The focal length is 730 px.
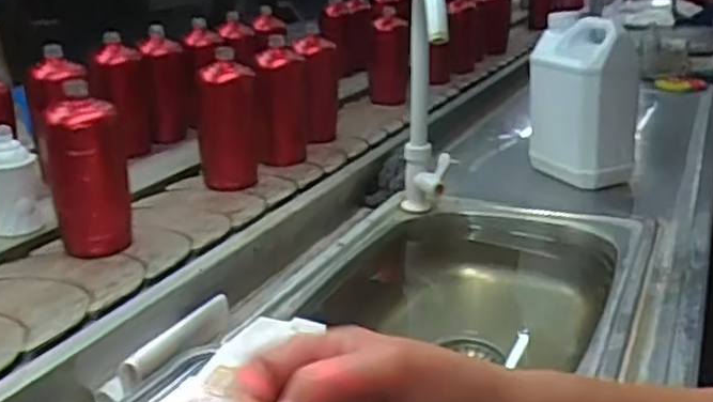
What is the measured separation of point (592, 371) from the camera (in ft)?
2.059

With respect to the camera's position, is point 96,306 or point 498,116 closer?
point 96,306

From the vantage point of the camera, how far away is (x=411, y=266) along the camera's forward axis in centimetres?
99.2

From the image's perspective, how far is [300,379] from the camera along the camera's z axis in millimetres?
282

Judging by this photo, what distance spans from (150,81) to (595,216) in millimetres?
696

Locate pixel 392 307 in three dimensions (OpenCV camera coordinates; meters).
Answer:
(0.051, 0.148, 1.021)

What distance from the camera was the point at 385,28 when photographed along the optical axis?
60.33 inches

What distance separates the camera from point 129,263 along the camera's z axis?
80.2 centimetres

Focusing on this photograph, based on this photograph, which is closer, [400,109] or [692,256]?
[692,256]

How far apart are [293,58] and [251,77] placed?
215 mm

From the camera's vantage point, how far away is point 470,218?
0.998 m

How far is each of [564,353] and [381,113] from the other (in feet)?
1.915

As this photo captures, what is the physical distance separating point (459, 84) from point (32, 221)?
1013 mm

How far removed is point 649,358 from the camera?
62.5 cm

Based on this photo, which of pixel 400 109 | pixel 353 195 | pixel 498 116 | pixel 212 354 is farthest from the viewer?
pixel 498 116

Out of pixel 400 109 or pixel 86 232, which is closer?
pixel 86 232

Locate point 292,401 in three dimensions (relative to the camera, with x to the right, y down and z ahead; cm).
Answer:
(-2.4, 7.6, 27.9)

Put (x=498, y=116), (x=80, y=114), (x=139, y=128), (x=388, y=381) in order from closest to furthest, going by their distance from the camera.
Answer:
(x=388, y=381) < (x=80, y=114) < (x=139, y=128) < (x=498, y=116)

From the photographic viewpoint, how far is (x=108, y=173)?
0.787 m

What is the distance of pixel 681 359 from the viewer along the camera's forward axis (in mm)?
613

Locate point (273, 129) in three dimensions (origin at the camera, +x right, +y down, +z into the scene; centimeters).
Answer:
(-13.0, -11.1, 114.9)

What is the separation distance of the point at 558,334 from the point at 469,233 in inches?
9.06

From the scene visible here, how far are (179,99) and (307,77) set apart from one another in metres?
0.203
